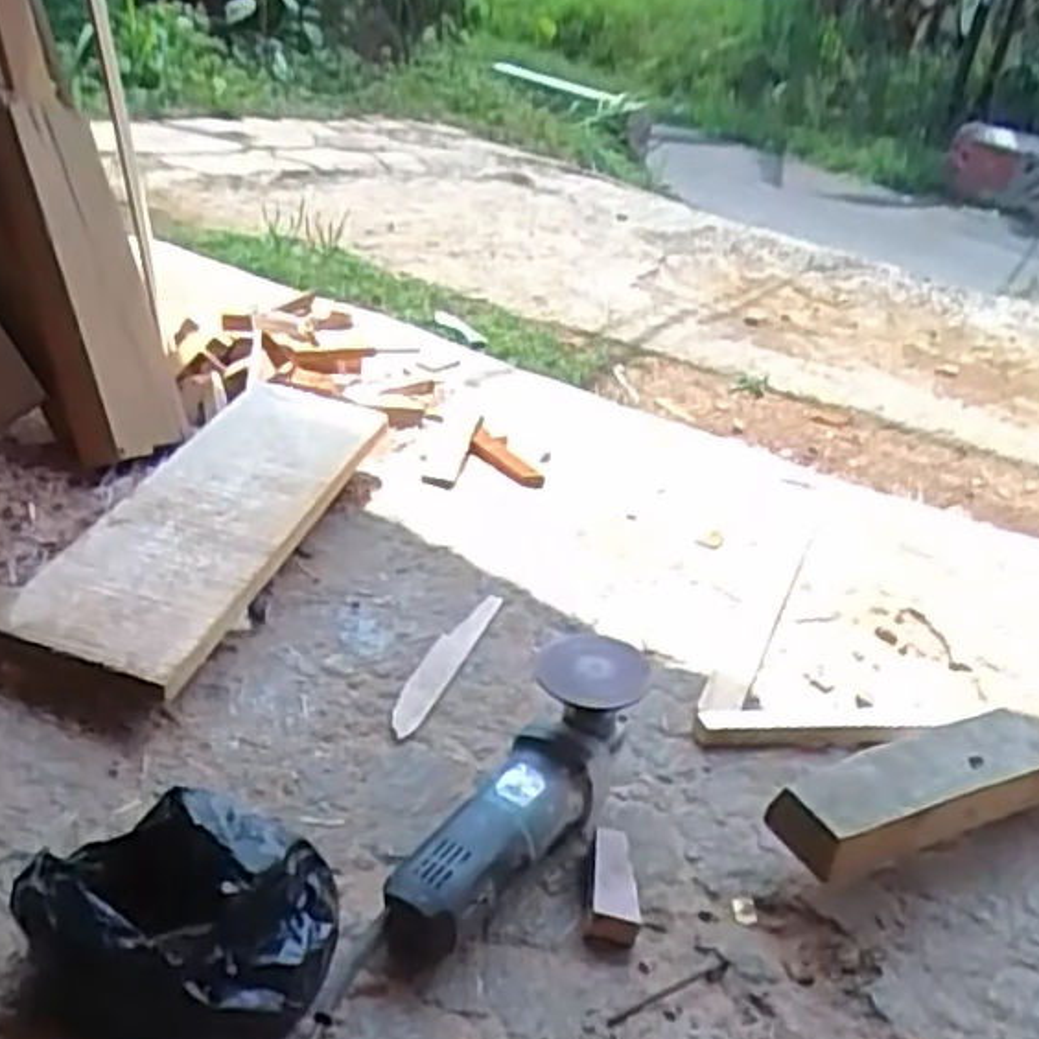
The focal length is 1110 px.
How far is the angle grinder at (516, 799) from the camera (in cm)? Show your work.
Edges: (631, 644), (410, 966)
Physical size ≈ 27.9 cm
Apparent size = √((631 − 410)² + (966 − 644)²) = 391 px
Depth = focal length × physical size / apparent size = 1110 × 27.9 / 391 = 79.2 cm
